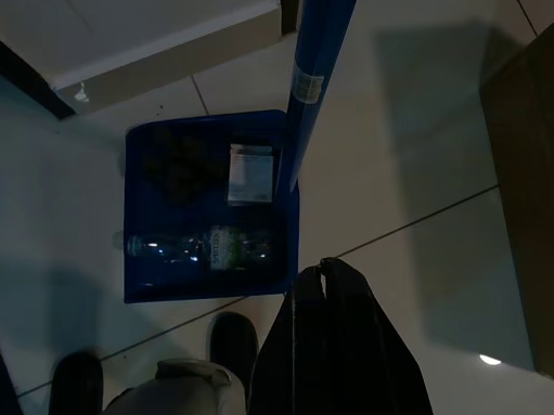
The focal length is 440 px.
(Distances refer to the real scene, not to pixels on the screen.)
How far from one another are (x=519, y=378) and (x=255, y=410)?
0.750 meters

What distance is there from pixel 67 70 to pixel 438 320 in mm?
648

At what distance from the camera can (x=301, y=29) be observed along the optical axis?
18.9cm

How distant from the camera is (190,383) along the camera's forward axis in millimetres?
321

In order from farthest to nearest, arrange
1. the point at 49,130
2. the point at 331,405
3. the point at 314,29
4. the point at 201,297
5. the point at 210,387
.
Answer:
1. the point at 49,130
2. the point at 201,297
3. the point at 210,387
4. the point at 314,29
5. the point at 331,405

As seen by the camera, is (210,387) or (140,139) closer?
(210,387)

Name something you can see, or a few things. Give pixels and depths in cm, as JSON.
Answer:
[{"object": "dustpan", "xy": [155, 269], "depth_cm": 66.3}]

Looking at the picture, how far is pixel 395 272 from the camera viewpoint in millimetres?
682

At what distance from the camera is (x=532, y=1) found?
737 mm

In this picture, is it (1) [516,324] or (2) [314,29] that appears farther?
(1) [516,324]

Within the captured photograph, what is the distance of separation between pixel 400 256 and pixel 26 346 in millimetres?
583

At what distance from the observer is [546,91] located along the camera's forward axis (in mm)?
548

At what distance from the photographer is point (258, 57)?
2.318 ft

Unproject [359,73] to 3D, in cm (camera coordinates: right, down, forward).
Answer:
(13.8, -22.4, 71.5)

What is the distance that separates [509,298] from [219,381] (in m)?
0.523

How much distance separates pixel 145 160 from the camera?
61.7 cm

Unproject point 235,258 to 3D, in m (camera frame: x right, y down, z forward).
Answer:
(-0.057, 0.071, 0.620)

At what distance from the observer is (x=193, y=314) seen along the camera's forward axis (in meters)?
0.667
